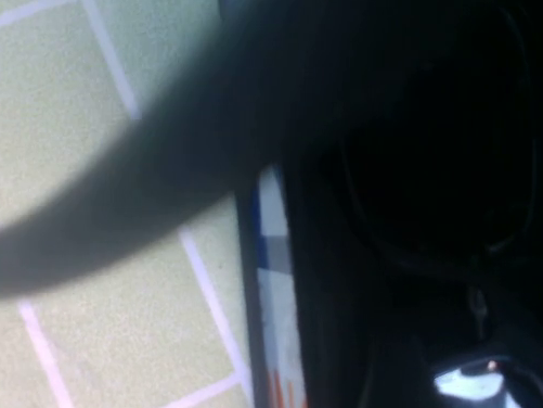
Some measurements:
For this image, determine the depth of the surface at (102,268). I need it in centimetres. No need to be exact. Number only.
15

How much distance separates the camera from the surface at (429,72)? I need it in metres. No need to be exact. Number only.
0.16

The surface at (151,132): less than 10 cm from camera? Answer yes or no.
No

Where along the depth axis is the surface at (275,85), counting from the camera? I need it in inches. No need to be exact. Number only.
6

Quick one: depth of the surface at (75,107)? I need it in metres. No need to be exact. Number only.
0.15

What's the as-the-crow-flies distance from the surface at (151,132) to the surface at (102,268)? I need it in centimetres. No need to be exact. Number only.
3

